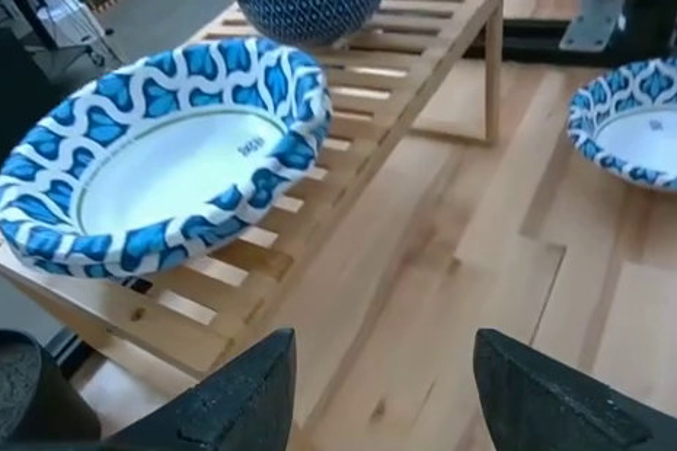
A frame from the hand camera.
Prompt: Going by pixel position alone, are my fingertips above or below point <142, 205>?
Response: Below

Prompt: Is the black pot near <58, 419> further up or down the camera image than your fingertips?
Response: Down

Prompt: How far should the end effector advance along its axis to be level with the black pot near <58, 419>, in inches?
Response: 7.2 inches

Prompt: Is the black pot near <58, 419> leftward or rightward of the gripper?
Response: Left

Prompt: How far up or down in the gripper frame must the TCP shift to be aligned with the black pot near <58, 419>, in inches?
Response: 6.5 inches down

